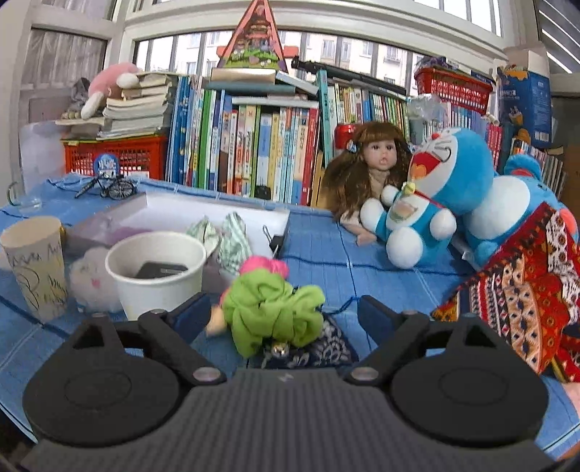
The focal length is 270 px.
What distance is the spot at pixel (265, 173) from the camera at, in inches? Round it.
roughly 25 in
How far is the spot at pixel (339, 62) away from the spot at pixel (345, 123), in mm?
roughly 349 mm
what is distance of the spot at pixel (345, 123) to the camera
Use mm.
roughly 563 mm
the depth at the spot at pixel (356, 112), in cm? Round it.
roughly 58 cm
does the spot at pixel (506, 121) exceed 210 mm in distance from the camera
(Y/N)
Y
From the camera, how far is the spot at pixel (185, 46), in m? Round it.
roughly 0.76 m
